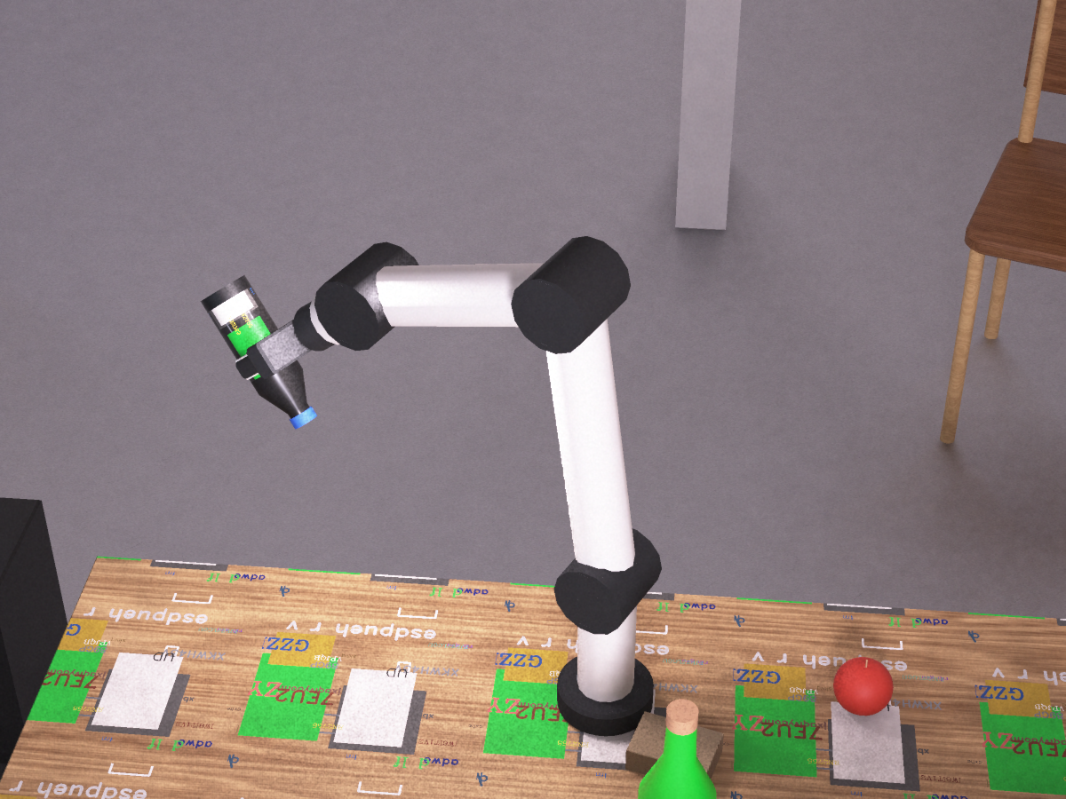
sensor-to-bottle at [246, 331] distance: 2.13 m
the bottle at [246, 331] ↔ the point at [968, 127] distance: 2.89 m
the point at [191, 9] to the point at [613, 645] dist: 3.52 m
